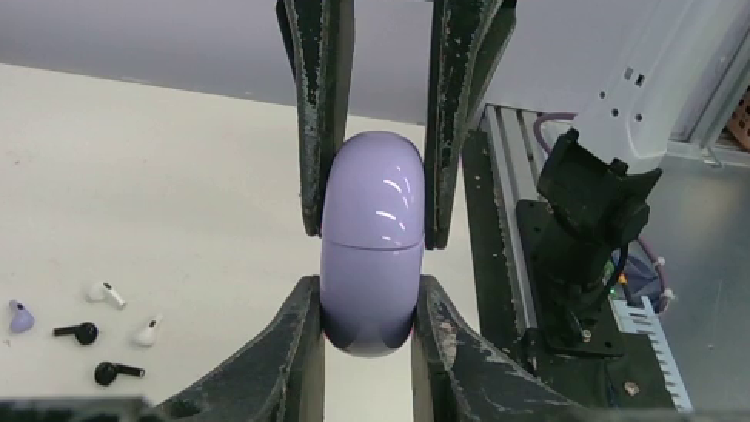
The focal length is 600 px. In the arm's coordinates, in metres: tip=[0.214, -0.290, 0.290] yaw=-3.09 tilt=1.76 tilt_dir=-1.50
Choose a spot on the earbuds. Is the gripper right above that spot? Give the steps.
Earbuds: at (74, 331)
Spot straight below the gripper: (369, 287)
Error right in the picture ≈ -0.196 m
Error up in the picture ≈ 0.187 m, ignoring height (the point only appears below the landing spot because of the viewpoint)
Picture right, in the arm's axes = (cos(yaw), sin(yaw)) = (cos(-3.09), sin(-3.09)) = (-0.999, -0.052)
Picture up, in the arm's axes = (-sin(yaw), cos(yaw)) = (0.052, -0.999)
Move = error right · picture right + error up · picture up = -0.196 · (-0.999, -0.052) + 0.187 · (0.052, -0.999) = (0.206, -0.177) m
Goal = tip + move = (0.214, -0.290) + (0.206, -0.177) = (0.420, -0.467) m
Distance to move = √(0.206² + (-0.177)²) = 0.272 m
Lined up (within 0.02 m)? 0.272 ≥ 0.02, so no
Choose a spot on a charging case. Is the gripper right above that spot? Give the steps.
Charging case: at (373, 234)
Spot straight below the gripper: (369, 287)
Error right in the picture ≈ -0.002 m
Error up in the picture ≈ -0.019 m, ignoring height (the point only appears above the landing spot because of the viewpoint)
Picture right, in the arm's axes = (cos(yaw), sin(yaw)) = (cos(-3.09), sin(-3.09)) = (-0.999, -0.052)
Picture up, in the arm's axes = (-sin(yaw), cos(yaw)) = (0.052, -0.999)
Move = error right · picture right + error up · picture up = -0.002 · (-0.999, -0.052) + (-0.019) · (0.052, -0.999) = (0.001, 0.019) m
Goal = tip + move = (0.214, -0.290) + (0.001, 0.019) = (0.215, -0.271) m
Distance to move = √(0.001² + 0.019²) = 0.019 m
Lined up (within 0.02 m)? 0.019 < 0.02, so yes
